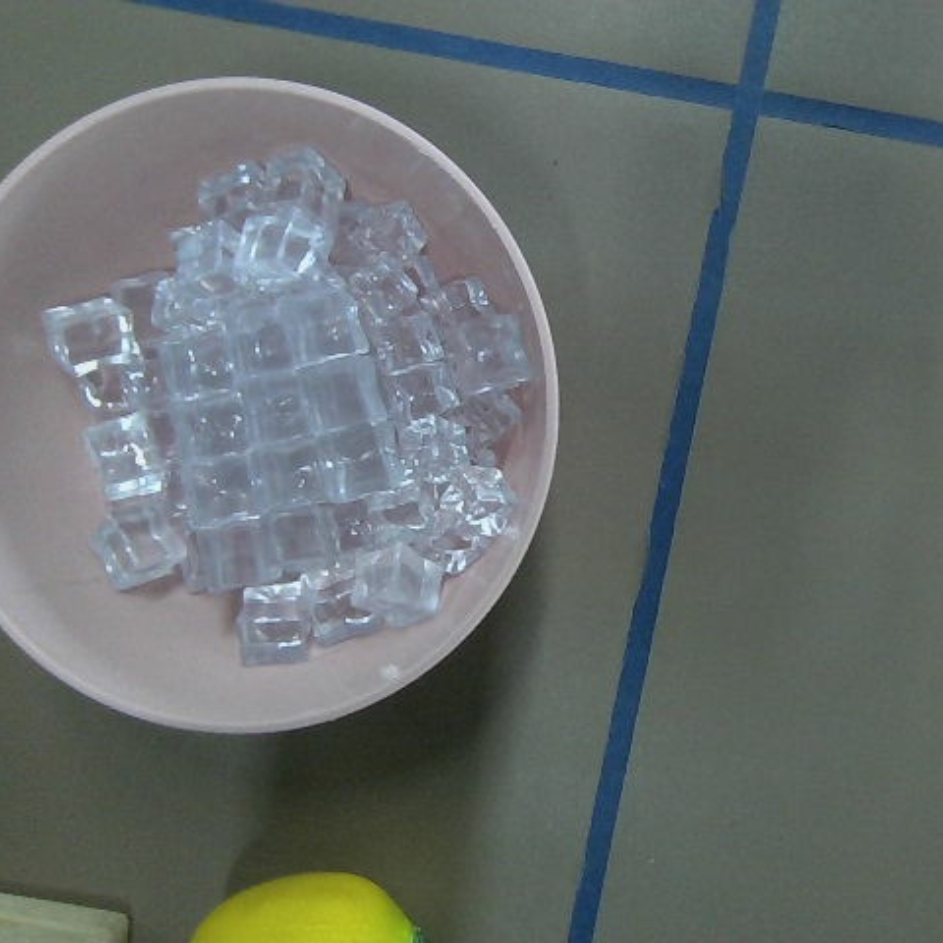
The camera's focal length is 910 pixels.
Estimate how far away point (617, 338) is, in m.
0.37
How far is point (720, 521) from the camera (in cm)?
36.9
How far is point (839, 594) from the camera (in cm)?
36.8
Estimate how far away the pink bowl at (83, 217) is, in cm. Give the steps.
Real size ≈ 20.1 cm
Edges: (260, 79), (260, 729)
Size in the image = 729 - 79 = 650 px
Distance = focal length · real size / size in the image = 910 · 20.1 / 650 = 28.1 cm
